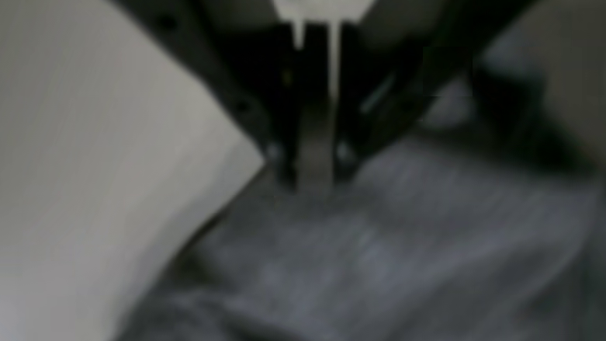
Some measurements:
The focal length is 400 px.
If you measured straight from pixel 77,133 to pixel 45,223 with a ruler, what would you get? ~3 cm.
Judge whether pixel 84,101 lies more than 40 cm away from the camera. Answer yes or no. No.
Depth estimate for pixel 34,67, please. ~15 cm.
